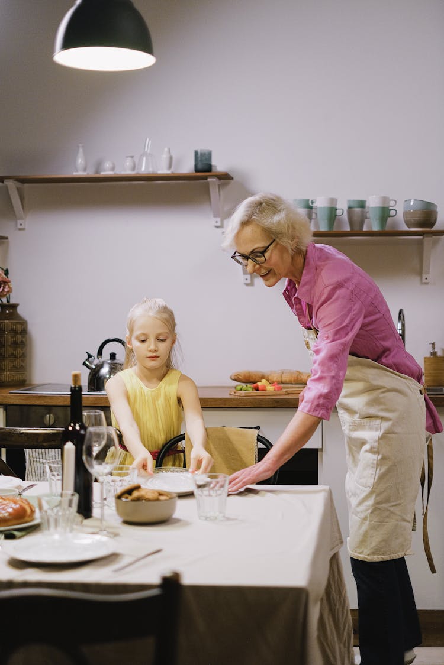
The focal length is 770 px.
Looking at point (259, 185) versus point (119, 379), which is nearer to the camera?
point (119, 379)

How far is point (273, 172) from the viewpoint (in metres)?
3.46

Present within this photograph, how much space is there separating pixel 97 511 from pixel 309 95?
7.84ft

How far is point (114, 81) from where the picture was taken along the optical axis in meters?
3.55

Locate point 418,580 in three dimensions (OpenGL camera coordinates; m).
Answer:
(0.76, -0.96, -2.97)

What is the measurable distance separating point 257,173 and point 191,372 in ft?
3.13

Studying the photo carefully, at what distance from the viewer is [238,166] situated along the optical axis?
3473 millimetres

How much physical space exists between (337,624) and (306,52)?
256cm

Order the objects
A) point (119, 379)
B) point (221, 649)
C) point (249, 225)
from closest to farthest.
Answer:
point (221, 649) → point (249, 225) → point (119, 379)

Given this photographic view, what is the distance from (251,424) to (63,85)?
1.84m

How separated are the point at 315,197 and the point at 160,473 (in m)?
1.90

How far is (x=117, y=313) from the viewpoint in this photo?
3564 mm

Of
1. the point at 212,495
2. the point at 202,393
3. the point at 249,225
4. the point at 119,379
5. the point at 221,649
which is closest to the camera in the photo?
the point at 221,649

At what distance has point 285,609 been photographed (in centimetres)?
116

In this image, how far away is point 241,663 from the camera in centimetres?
119

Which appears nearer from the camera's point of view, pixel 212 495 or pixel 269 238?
pixel 212 495

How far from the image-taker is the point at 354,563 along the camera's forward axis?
213 centimetres

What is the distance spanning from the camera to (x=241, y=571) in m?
1.22

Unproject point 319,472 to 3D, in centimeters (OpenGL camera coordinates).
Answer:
(38, -54, -298)

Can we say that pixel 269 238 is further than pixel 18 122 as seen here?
No

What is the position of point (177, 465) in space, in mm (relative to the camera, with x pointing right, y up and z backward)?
(-137, -415, -2387)

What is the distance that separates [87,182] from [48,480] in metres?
2.10

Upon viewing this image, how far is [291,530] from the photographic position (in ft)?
4.90
